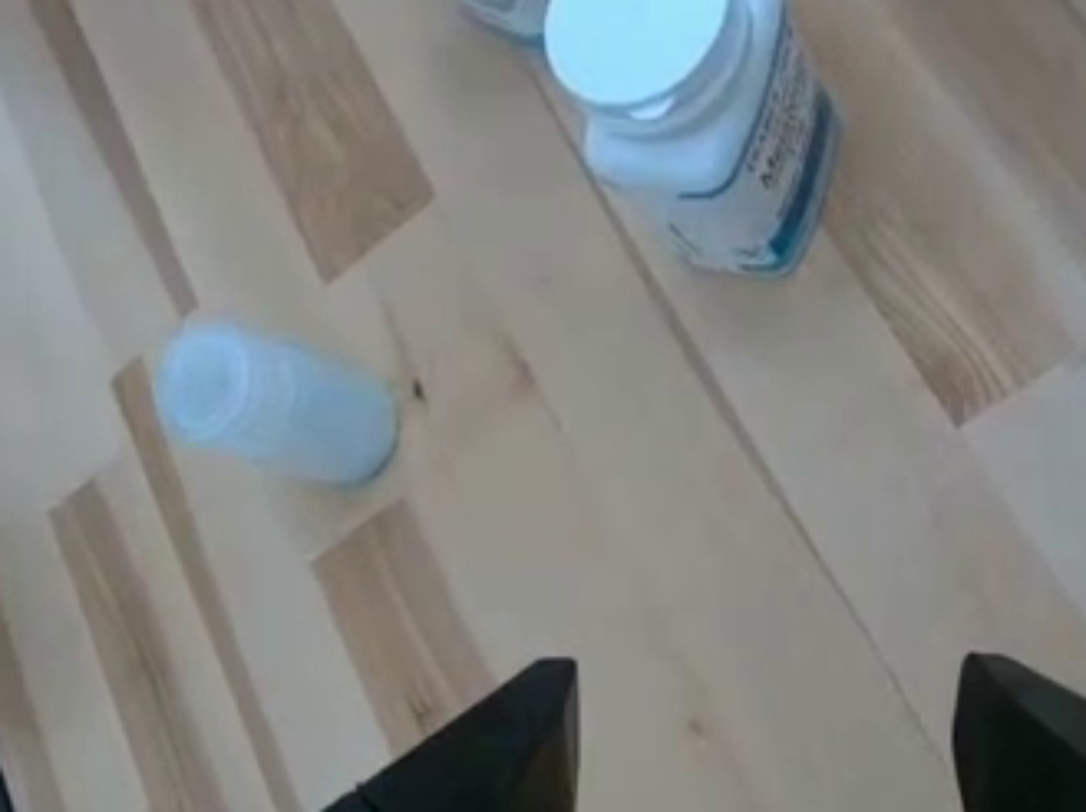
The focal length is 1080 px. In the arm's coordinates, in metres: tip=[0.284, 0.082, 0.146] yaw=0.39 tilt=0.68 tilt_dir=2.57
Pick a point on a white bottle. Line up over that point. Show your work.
White bottle: pixel (681, 61)
Spot straight below the gripper: (1005, 716)
Gap right in the image ≈ -0.040 m
Gap up in the image ≈ 0.122 m
Image right, in the arm's axes = (cos(yaw), sin(yaw)) = (cos(0.39), sin(0.39)) = (0.925, 0.380)
Image up, in the arm's axes = (-sin(yaw), cos(yaw)) = (-0.380, 0.925)
Move = gap right × image right + gap up × image up = -0.040 × (0.925, 0.380) + 0.122 × (-0.380, 0.925) = (-0.083, 0.098) m
New position = tip + move = (0.284, 0.082) + (-0.083, 0.098) = (0.201, 0.180) m
Length of the move = √((-0.083)² + 0.098²) = 0.128 m
Already lined up (within 0.02 m)? 0.128 ≥ 0.02, so no
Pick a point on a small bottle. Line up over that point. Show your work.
Small bottle: pixel (278, 407)
Spot straight below the gripper: (1005, 716)
Gap right in the image ≈ -0.165 m
Gap up in the image ≈ 0.078 m
Image right, in the arm's axes = (cos(yaw), sin(yaw)) = (cos(0.39), sin(0.39)) = (0.925, 0.380)
Image up, in the arm's axes = (-sin(yaw), cos(yaw)) = (-0.380, 0.925)
Move = gap right × image right + gap up × image up = -0.165 × (0.925, 0.380) + 0.078 × (-0.380, 0.925) = (-0.182, 0.009) m
New position = tip + move = (0.284, 0.082) + (-0.182, 0.009) = (0.102, 0.091) m
Length of the move = √((-0.182)² + 0.009²) = 0.182 m
Already lined up (within 0.02 m)? 0.182 ≥ 0.02, so no
